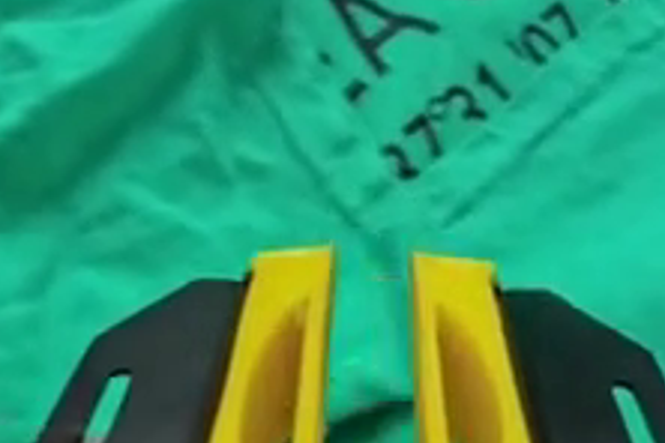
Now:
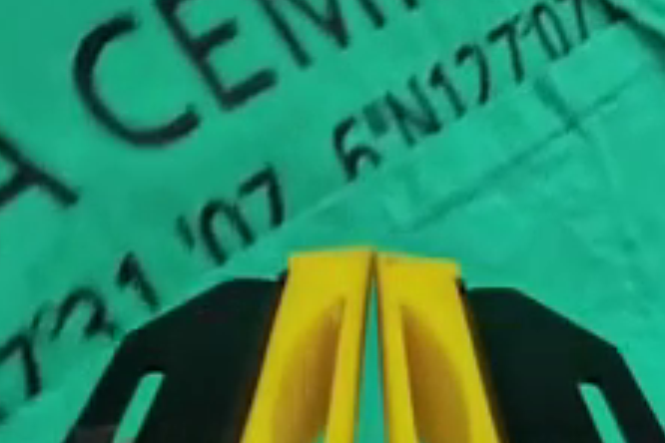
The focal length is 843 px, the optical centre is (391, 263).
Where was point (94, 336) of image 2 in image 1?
[470, 118]
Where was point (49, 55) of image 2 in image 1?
out of view
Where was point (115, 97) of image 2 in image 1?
out of view
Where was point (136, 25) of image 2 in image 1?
out of view
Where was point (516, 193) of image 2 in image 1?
out of view
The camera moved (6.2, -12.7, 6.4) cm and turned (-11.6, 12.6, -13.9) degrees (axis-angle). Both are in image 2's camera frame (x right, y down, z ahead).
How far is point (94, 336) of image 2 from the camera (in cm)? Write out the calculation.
Same point in image 1: (470, 118)
Lens distortion: too large to triangulate
Estimated depth ≈ 21.4 cm
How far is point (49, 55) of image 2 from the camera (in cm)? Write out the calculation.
Same point in image 1: out of view, so can't triangulate
Estimated depth ≈ 21.4 cm
